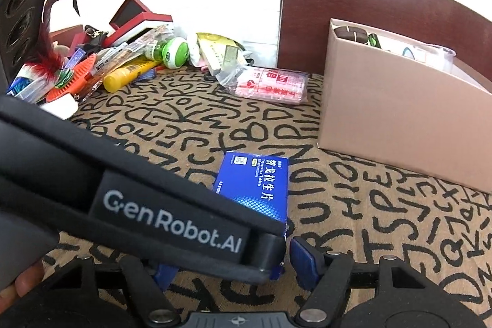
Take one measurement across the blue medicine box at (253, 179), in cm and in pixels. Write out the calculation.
Physical size: about 5.5 cm
Edge pixels: (220, 167), (287, 192)
Size in the image = sqrt((287 - 220)^2 + (192 - 167)^2) = 72 px
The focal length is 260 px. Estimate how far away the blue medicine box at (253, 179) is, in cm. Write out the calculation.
Distance from the camera = focal length * physical size / size in the image = 260 * 5.5 / 72 = 19.9 cm
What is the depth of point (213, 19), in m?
0.479
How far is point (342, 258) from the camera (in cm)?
9.0
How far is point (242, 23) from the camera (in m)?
0.472
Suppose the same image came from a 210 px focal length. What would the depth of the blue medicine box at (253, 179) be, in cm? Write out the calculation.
Distance from the camera = focal length * physical size / size in the image = 210 * 5.5 / 72 = 16.0 cm
